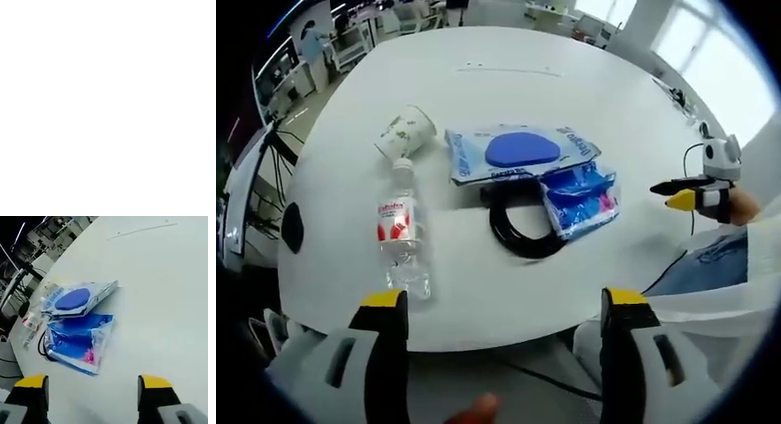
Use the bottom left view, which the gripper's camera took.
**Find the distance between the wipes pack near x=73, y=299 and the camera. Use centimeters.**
Its depth is about 29.0 centimeters.

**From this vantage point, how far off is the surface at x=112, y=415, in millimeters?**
That's 144 millimeters.

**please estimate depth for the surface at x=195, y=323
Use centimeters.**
14.7 centimeters or so.

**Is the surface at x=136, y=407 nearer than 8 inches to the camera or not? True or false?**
True

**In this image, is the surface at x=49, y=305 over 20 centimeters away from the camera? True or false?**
True

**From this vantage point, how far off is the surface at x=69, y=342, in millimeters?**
It's roughly 238 millimeters from the lens.

